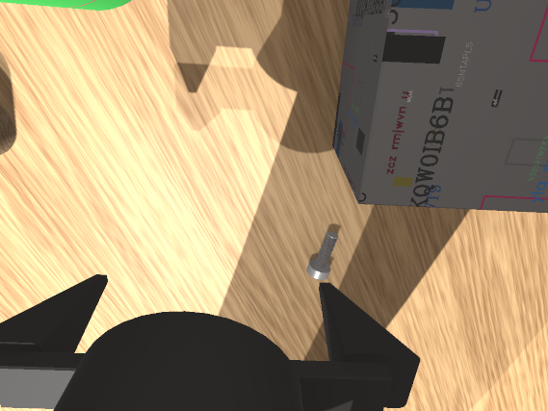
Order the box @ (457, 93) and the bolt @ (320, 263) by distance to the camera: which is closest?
The box.
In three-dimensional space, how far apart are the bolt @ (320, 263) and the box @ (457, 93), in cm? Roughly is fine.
Approximately 14 cm.
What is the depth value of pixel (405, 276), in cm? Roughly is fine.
Approximately 26 cm.
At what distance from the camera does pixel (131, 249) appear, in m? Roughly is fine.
Approximately 0.26 m.
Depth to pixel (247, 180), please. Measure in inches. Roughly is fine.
Approximately 9 in.
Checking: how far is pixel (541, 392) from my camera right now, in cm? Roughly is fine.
Approximately 31 cm.
